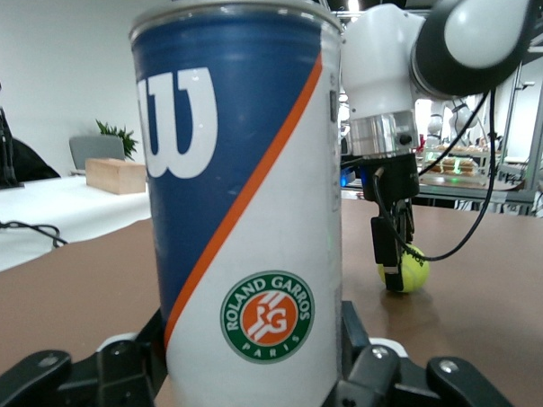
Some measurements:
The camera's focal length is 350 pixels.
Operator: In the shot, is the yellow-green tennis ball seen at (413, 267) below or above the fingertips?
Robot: The yellow-green tennis ball seen at (413, 267) appears above the fingertips in the shot.
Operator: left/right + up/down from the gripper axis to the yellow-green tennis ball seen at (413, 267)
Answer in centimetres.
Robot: Aligning the claw with the yellow-green tennis ball seen at (413, 267) in the gripper frame takes 18.2 cm right and 5.6 cm down.
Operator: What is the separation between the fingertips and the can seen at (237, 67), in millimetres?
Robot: The Euclidean distance from the gripper fingertips to the can seen at (237, 67) is 119 mm.
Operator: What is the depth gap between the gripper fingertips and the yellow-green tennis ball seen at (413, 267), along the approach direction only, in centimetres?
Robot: The along-axis distance from the fingertips to the yellow-green tennis ball seen at (413, 267) works out to 28.2 cm.
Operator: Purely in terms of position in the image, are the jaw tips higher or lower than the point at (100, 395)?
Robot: The jaw tips are higher in the image.
